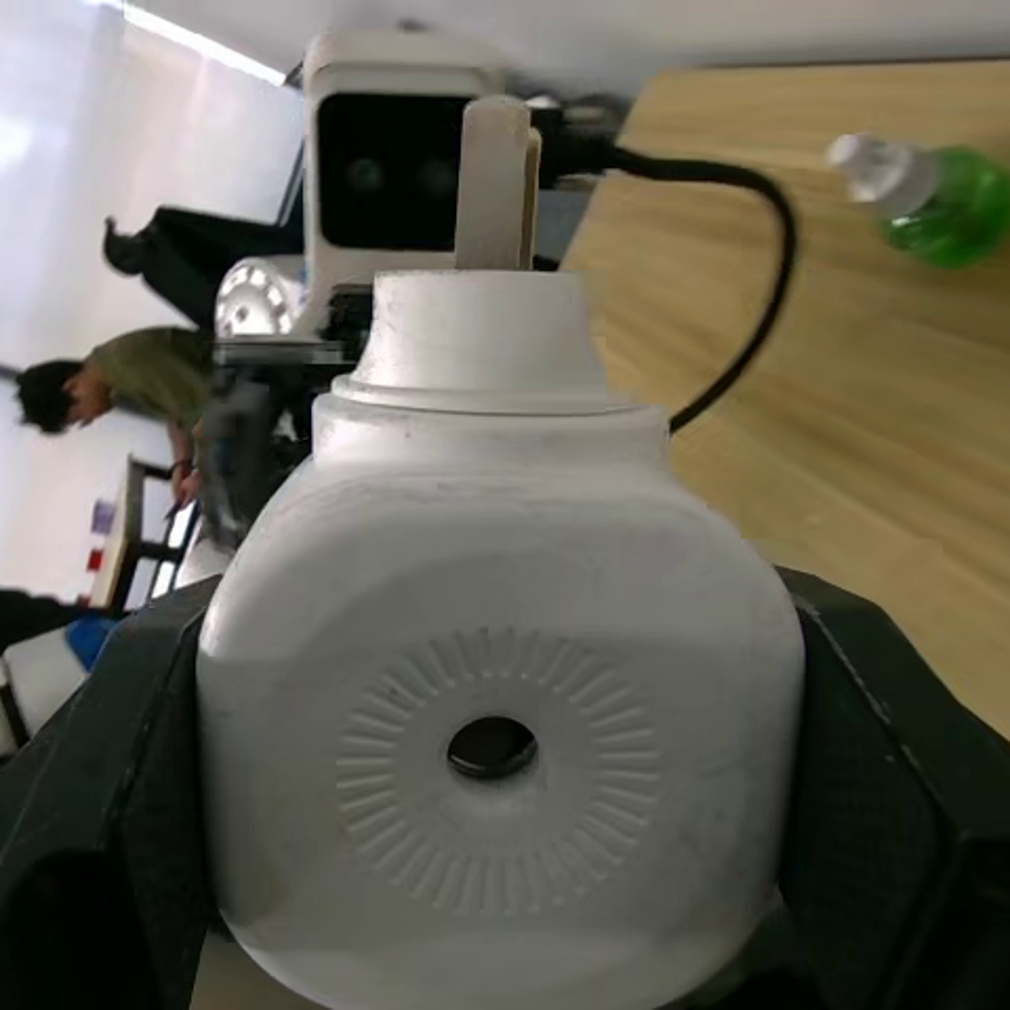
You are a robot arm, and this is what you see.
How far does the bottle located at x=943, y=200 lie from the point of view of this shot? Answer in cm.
Roughly 33 cm from the viewpoint.

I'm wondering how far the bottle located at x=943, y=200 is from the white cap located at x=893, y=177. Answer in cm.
Best guess: 3 cm.

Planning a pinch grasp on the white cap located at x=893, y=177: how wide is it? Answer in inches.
About 1 in across.

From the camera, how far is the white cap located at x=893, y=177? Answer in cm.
The camera is 32 cm from the white cap located at x=893, y=177.

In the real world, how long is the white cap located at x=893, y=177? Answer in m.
0.04 m, roughly.

